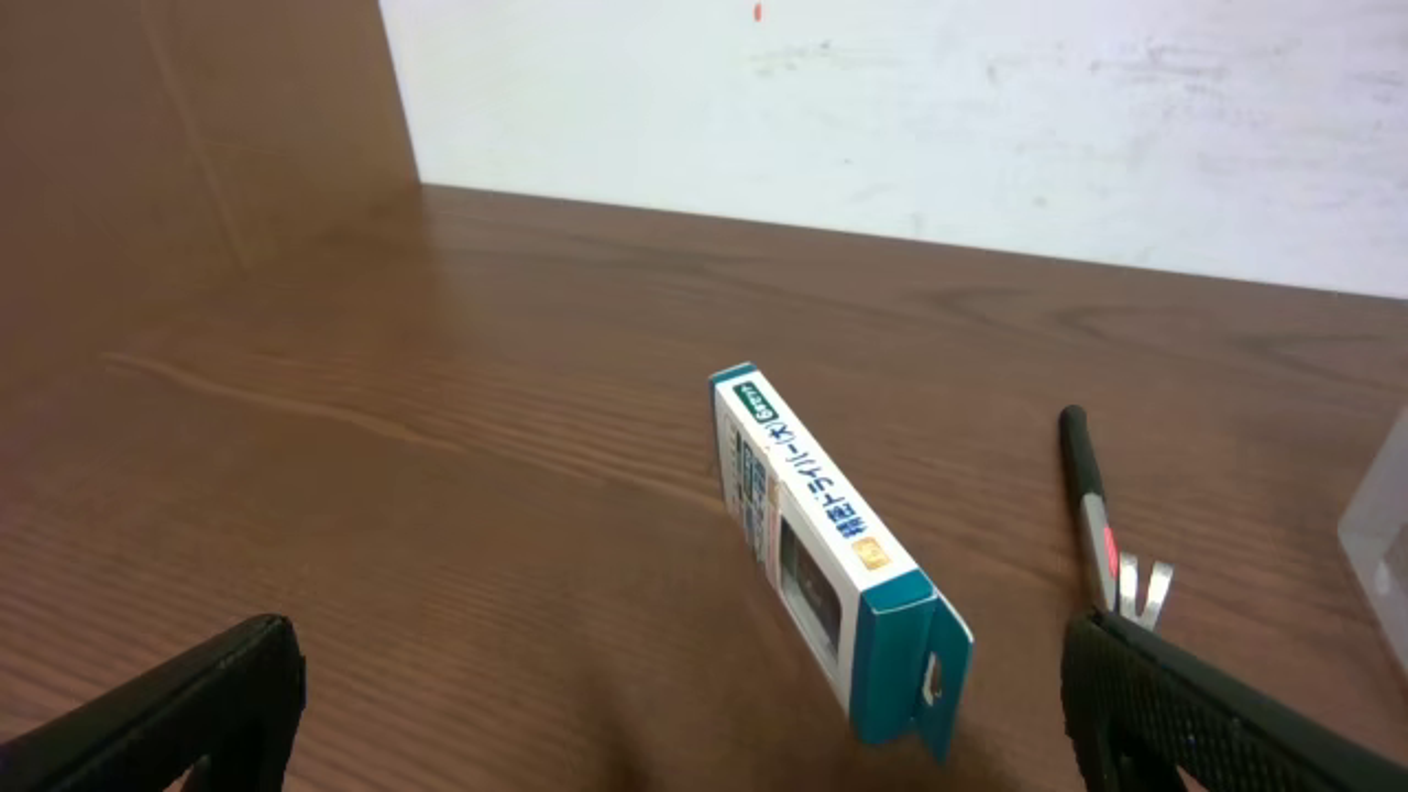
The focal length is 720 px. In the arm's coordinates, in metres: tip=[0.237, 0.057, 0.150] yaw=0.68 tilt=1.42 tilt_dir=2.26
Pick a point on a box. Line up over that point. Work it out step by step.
Box: pixel (883, 628)
Going straight down, the gripper lands: below the picture
Gap right in the picture ≈ 0.051 m
Gap up in the picture ≈ 0.073 m
Picture right, in the arm's axes = (cos(yaw), sin(yaw)) = (cos(0.68), sin(0.68)) = (0.778, 0.629)
Picture up, in the arm's axes = (-sin(yaw), cos(yaw)) = (-0.629, 0.778)
Move = gap right × picture right + gap up × picture up = 0.051 × (0.778, 0.629) + 0.073 × (-0.629, 0.778) = (-0.006, 0.089) m
New position = tip + move = (0.237, 0.057) + (-0.006, 0.089) = (0.231, 0.146) m
Length of the move = √((-0.006)² + 0.089²) = 0.089 m
Lined up already (within 0.02 m)? 0.089 ≥ 0.02, so no
